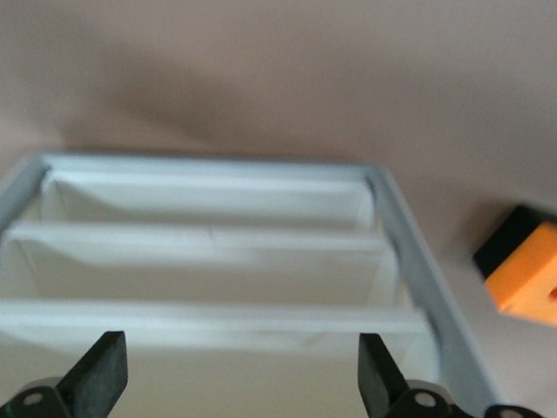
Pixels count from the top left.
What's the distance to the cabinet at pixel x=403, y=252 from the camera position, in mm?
260 millimetres
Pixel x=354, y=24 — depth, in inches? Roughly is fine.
10 inches
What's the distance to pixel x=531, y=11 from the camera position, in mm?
261 millimetres
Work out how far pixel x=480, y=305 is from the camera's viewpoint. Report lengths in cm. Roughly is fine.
44 centimetres
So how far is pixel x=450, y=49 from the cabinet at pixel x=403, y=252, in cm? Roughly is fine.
14 centimetres
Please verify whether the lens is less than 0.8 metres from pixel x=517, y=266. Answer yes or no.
Yes
